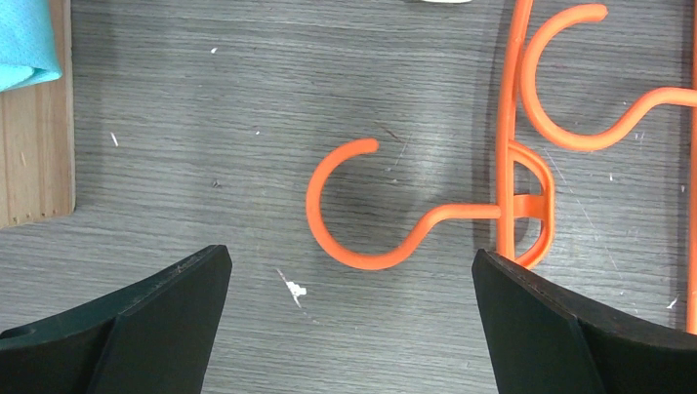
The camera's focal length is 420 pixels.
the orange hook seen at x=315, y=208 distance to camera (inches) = 7.5
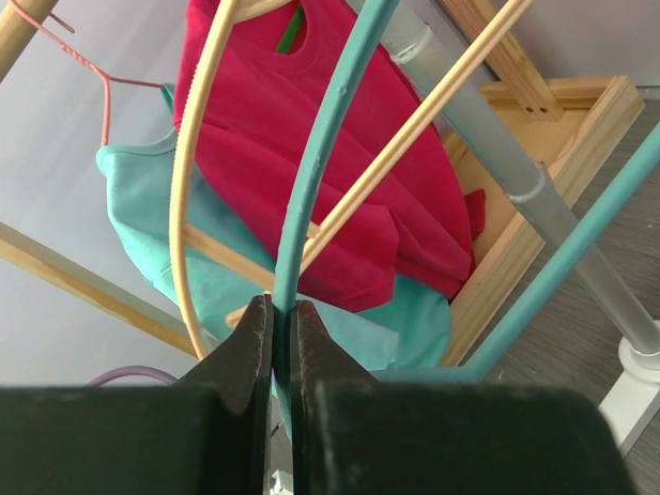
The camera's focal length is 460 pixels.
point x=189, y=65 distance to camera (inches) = 14.1
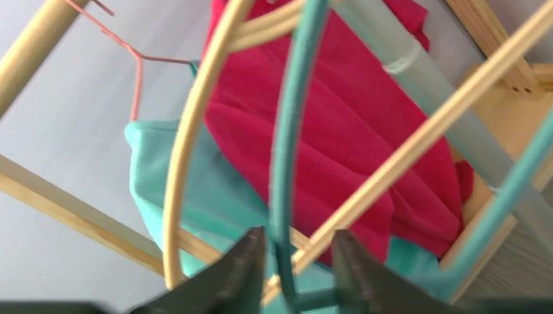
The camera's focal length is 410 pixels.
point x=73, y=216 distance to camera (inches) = 17.5
